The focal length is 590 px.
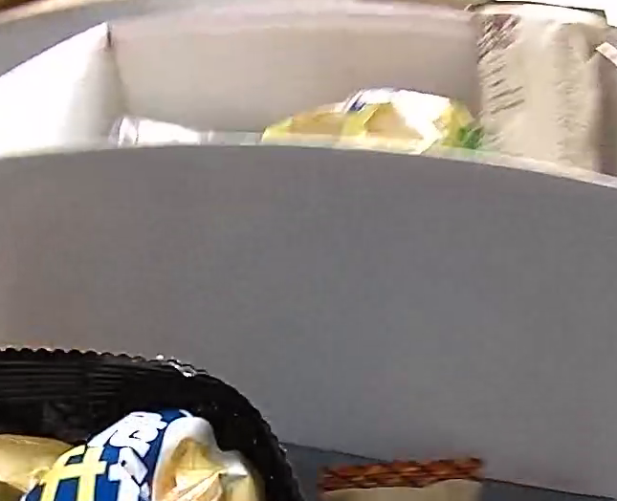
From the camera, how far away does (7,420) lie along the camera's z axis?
0.12 metres

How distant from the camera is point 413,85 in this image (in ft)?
1.08

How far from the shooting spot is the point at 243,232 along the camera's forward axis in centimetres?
17.1

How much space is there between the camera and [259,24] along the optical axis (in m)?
0.33

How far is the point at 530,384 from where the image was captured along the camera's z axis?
177 millimetres

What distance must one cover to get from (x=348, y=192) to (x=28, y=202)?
0.10m

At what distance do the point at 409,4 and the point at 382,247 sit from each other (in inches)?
10.05

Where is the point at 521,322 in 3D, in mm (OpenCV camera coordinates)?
(63, 17, 166)

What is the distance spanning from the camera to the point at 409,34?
317mm

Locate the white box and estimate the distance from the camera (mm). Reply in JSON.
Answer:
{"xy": [314, 295], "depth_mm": 178}

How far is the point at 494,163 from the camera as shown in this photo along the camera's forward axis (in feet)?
0.47

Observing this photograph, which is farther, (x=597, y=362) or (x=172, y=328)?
(x=172, y=328)

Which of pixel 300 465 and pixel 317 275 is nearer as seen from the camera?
pixel 317 275

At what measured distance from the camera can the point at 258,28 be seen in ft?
1.10

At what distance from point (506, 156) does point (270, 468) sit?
0.612 ft

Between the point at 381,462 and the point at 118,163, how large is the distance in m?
0.14

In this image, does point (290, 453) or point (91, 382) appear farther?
point (290, 453)

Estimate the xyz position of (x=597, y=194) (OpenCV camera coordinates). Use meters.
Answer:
(0.075, -0.019, 0.140)
